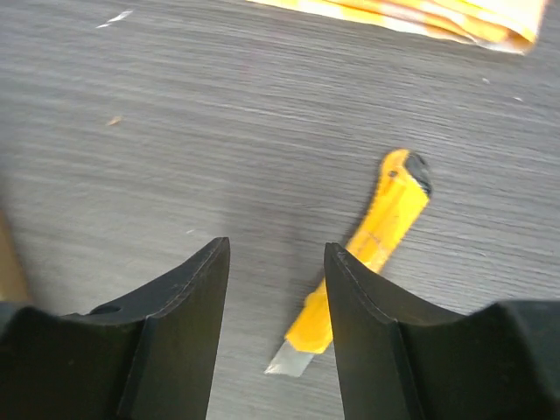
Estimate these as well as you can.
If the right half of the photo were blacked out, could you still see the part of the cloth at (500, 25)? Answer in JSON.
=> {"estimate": "no"}
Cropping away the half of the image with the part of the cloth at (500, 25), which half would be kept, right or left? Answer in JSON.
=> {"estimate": "left"}
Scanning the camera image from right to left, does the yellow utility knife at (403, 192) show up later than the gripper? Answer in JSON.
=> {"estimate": "no"}
